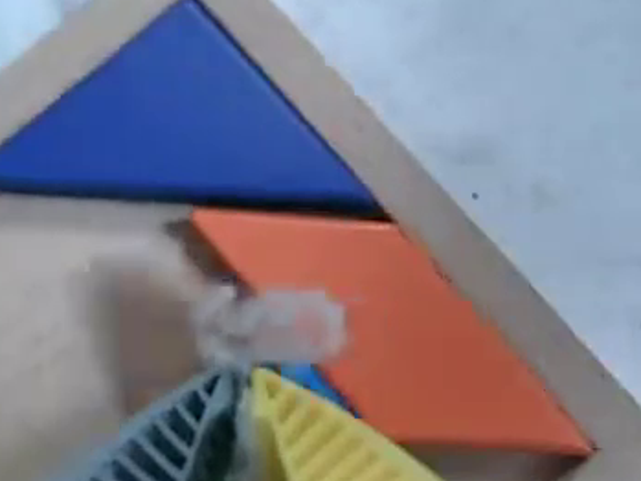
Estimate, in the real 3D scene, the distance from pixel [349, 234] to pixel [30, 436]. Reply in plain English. Roughly 2.4 in in a straight line.
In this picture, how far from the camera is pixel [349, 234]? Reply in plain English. 5.4 in from the camera.
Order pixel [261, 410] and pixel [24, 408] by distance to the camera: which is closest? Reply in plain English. Pixel [261, 410], by the look of it.
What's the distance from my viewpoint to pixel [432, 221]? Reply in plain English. I'd estimate 5.4 in.
